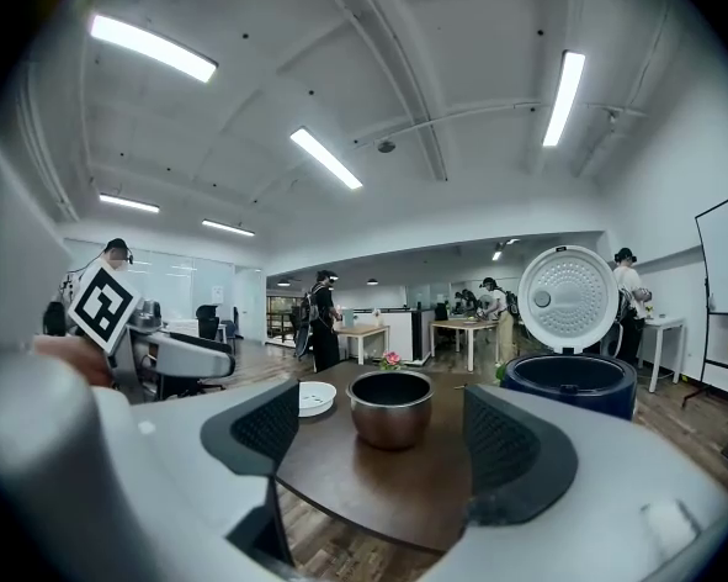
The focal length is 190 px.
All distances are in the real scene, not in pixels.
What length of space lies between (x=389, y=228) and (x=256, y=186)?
2948mm

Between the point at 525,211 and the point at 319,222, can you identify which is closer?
the point at 525,211

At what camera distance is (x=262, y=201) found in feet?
13.061

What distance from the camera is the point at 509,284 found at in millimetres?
4306

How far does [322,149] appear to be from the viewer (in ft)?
5.693

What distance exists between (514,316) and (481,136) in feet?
9.146

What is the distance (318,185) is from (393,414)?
13.500 feet

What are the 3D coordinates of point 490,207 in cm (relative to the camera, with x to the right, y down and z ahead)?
(205.1, -137.9, 251.9)

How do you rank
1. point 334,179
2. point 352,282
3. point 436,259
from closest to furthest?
point 334,179, point 436,259, point 352,282

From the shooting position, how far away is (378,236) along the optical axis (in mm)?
3566

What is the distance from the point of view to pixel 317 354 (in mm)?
2494

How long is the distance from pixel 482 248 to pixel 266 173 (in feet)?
18.273

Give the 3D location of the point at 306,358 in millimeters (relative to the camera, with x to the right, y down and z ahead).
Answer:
(-1256, 1436, 3821)

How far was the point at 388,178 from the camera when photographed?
3218 millimetres

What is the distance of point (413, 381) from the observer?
515mm

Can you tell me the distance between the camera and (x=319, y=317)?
246.0 centimetres

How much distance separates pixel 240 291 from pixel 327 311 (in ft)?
16.060

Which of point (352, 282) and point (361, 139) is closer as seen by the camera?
point (361, 139)

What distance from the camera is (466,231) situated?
2724 mm

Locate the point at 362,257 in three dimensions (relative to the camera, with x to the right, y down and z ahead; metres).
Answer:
(-0.028, -0.695, 3.789)

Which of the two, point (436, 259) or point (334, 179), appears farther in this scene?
point (436, 259)

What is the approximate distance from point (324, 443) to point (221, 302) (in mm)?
5436

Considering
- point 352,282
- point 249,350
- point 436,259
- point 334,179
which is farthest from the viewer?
point 352,282
